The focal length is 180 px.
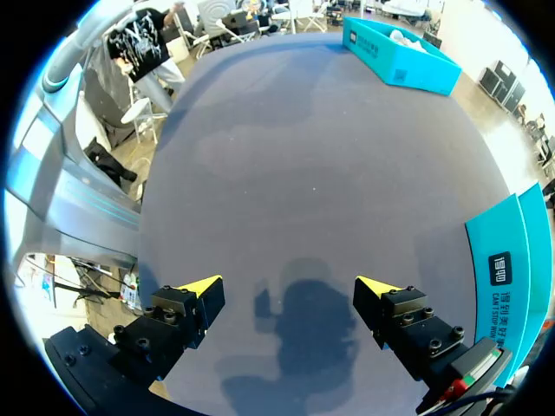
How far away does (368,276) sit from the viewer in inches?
8.94

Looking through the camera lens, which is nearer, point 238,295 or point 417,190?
point 238,295

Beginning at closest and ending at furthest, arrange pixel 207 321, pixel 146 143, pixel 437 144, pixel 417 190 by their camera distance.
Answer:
pixel 207 321 < pixel 417 190 < pixel 437 144 < pixel 146 143

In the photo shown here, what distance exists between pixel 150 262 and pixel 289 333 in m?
0.277

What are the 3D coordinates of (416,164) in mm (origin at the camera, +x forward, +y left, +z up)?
(276, -240, 93)

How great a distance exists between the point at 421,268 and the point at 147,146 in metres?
2.369

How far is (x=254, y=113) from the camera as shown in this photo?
1.149ft

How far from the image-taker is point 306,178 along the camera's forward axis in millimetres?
285

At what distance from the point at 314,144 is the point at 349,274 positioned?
0.223m

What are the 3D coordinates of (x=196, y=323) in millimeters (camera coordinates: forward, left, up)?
(70, 47, -55)

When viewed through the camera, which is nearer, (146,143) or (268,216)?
(268,216)

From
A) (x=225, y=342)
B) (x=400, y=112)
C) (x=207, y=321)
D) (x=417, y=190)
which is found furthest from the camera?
(x=400, y=112)

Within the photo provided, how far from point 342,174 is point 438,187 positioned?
19.7cm

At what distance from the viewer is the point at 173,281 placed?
0.248 m

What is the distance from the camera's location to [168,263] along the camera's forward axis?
0.848 feet

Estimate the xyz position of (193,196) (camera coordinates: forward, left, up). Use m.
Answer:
(0.296, 0.173, 0.030)

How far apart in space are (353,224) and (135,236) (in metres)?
0.740

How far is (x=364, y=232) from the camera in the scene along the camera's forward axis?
9.77 inches

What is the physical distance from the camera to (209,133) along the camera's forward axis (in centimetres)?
34.7

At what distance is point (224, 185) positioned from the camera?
296 mm

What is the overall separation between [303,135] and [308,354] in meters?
0.360

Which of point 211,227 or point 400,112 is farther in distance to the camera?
point 400,112

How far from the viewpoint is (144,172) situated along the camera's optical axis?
1.364 metres
